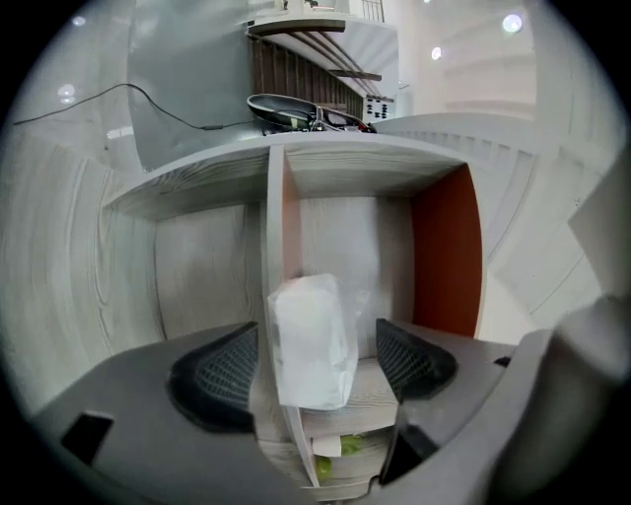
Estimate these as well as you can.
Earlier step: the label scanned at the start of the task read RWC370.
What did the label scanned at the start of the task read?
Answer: The label read RWC370.
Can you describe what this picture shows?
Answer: A gripper with two black fingers is reaching towards a white wrapped package at a pale wood-grain unit with compartments, with a dark cable and a slatted object in the background.
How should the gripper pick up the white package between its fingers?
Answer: Close on it gently from both sides, since it looks soft and could be crushed or torn.
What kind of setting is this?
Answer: It is a brightly lit indoor space with pale wood-grain furniture.
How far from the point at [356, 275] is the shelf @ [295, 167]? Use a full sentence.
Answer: distance from the shelf @ [295, 167] to the point at [356, 275] is roughly 18.4 cm
